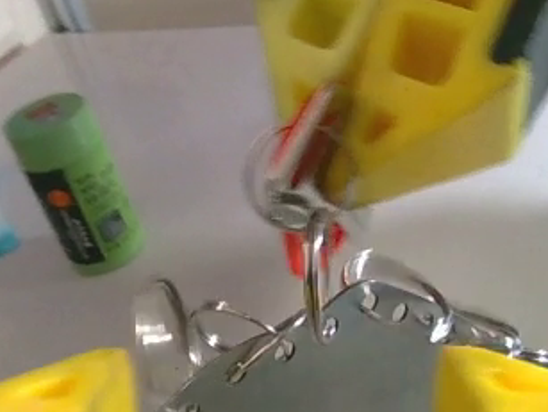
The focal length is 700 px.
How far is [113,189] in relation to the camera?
0.43 m

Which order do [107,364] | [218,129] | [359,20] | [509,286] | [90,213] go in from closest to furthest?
[107,364], [359,20], [509,286], [90,213], [218,129]

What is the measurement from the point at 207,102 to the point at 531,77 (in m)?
0.50

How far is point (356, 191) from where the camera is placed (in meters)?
0.12

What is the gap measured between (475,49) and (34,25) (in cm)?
85.6

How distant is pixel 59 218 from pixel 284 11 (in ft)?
1.08

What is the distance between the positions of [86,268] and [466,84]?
0.37m

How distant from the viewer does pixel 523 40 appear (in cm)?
10.4

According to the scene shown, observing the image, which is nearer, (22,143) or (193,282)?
(22,143)

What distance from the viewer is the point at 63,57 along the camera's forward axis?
75.9 centimetres

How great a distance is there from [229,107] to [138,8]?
1.145 ft

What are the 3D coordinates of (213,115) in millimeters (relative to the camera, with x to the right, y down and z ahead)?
(-50, -76, 579)

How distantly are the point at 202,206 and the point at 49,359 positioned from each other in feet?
0.46

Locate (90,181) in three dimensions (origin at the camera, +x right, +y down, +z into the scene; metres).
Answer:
(-0.107, -0.015, 0.411)

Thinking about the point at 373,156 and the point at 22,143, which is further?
the point at 22,143

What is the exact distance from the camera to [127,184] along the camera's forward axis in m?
0.53

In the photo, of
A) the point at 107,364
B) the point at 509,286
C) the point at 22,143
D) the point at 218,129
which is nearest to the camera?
the point at 107,364

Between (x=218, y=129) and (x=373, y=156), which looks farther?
(x=218, y=129)

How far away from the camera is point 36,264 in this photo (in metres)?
0.47

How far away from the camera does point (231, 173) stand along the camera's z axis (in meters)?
0.50

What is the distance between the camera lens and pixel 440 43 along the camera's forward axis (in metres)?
0.11

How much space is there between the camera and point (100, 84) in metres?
0.68

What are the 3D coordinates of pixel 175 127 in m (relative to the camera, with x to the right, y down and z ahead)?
(-0.081, -0.065, 0.576)
